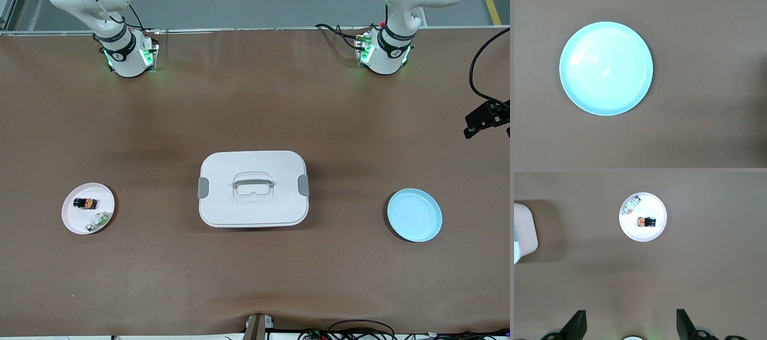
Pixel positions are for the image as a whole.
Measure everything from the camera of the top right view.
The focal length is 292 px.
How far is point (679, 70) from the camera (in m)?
0.594
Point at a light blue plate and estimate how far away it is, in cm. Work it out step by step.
Location: (607, 68)
Opposite edges: (559, 68), (653, 68)
Apparent size = 653 − 559 = 94 px
True size ≈ 18.7 cm
Distance = focal length × true size / apparent size = 292 × 18.7 / 94 = 58.1 cm
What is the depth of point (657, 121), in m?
0.604
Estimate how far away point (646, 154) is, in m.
0.610
